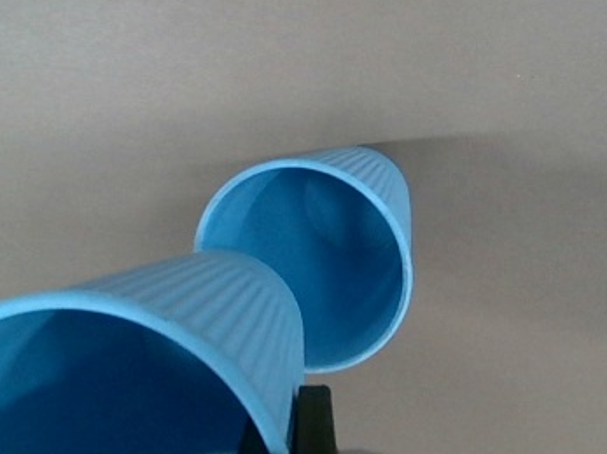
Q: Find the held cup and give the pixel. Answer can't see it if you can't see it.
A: (91, 428)
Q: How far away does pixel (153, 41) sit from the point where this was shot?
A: 13.8 inches or so.
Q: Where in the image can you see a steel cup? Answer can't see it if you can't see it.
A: can't see it
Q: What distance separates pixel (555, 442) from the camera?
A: Somewhere near 14.0 inches.
